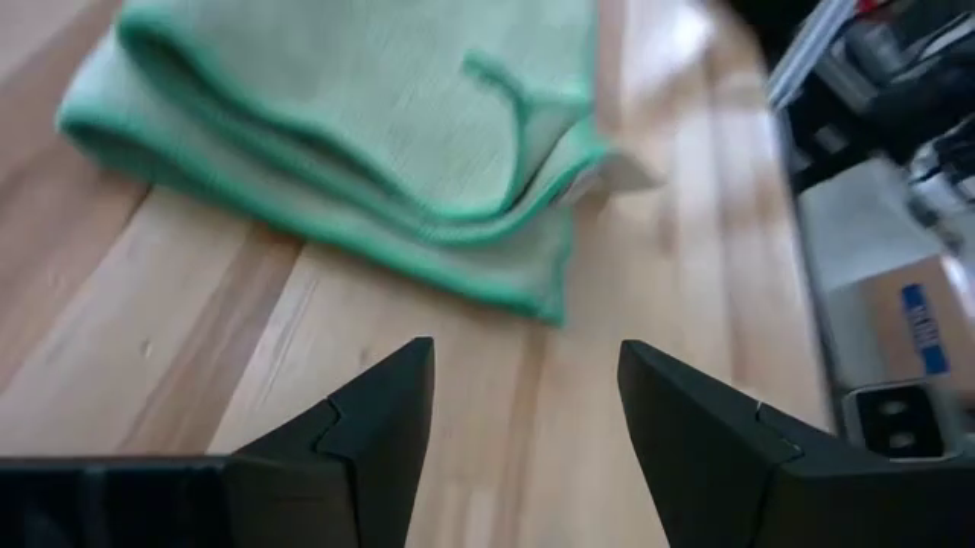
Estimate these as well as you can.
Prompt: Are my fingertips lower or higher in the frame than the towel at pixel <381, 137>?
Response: lower

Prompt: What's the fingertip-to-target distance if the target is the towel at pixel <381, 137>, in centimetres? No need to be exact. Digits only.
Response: 12

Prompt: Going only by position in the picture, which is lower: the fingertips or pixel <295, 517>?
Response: pixel <295, 517>

